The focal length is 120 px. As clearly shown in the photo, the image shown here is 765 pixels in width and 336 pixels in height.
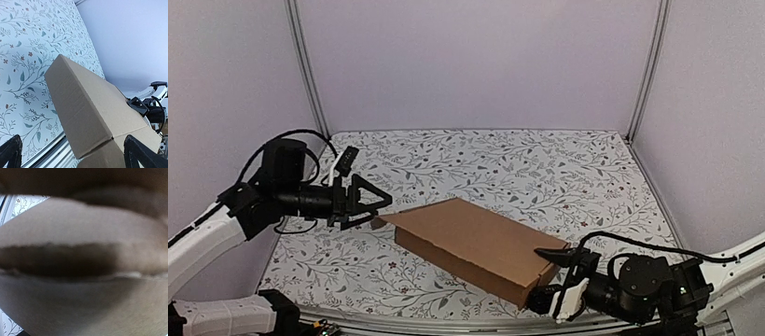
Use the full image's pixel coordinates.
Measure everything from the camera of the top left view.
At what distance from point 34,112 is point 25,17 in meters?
0.329

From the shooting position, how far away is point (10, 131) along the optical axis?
236 millimetres

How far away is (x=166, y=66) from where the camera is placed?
663mm

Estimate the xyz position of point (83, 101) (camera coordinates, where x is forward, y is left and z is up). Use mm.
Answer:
(159, 0, -24)

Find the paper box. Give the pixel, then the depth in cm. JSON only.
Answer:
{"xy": [94, 105], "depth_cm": 15.0}

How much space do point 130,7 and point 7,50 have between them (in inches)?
30.93

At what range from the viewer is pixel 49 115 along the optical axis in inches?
13.88

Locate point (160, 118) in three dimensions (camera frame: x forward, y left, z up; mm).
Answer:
(369, -284, -127)

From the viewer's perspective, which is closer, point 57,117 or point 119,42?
point 57,117

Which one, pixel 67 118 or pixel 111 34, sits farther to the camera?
pixel 111 34

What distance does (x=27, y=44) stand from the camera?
0.339m

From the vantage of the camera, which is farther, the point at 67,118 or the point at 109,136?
the point at 67,118

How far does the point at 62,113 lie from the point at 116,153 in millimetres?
99

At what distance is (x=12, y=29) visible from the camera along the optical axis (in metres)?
0.296

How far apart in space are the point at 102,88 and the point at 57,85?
97mm

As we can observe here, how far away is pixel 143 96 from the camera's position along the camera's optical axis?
0.625 meters

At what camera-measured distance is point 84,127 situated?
0.142 meters

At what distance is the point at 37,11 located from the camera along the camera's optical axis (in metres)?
0.409
